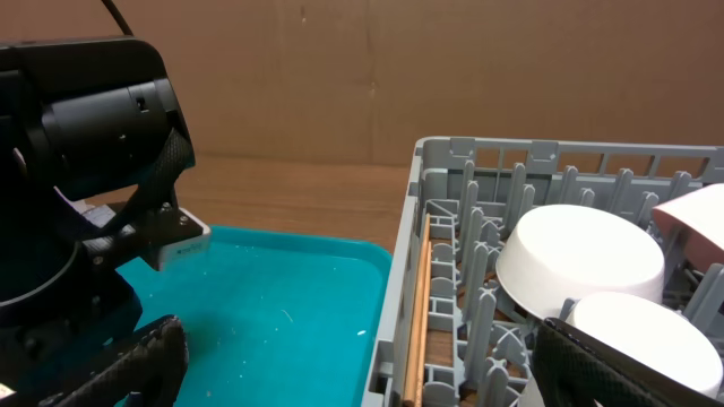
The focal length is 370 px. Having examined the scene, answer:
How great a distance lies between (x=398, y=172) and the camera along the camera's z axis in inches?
23.73

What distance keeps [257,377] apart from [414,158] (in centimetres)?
25.1

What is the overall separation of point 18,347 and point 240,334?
0.158 metres

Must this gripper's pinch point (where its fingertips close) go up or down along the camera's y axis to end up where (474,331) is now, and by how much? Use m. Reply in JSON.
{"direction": "down", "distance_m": 0.049}

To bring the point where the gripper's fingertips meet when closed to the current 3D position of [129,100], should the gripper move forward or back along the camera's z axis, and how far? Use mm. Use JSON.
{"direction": "forward", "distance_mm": 68}

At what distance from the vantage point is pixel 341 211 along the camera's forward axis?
0.499m

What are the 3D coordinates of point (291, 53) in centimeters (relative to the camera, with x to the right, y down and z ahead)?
(-10.6, -23.3, 57.5)

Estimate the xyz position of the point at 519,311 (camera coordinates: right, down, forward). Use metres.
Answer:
(0.129, 0.088, 0.293)

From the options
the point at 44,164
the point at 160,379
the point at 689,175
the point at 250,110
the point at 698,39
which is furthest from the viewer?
the point at 250,110

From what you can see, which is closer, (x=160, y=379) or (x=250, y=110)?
(x=160, y=379)

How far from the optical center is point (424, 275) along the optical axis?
0.329 m

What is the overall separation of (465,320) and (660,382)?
254 mm

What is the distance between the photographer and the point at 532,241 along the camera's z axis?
0.901ft

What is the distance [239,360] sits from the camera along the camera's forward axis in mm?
294

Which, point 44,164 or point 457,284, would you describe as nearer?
point 44,164

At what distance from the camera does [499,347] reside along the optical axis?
263 millimetres

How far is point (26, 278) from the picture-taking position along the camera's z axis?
7.01 inches

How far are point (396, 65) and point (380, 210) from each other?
0.224 m

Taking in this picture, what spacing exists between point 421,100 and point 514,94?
13.4 cm

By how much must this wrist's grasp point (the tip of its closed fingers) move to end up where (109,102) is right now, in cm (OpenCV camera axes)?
(-10.9, -7.8, 6.4)

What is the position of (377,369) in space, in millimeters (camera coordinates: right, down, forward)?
(9, 82, 180)

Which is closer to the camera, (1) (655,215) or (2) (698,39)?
(1) (655,215)

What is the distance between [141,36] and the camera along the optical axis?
62.3cm

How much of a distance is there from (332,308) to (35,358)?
211 millimetres

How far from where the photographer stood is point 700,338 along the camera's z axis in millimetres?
163

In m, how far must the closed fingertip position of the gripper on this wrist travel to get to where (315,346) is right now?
0.228

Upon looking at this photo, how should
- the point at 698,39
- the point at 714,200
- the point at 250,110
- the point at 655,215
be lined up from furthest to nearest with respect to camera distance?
the point at 250,110
the point at 698,39
the point at 655,215
the point at 714,200
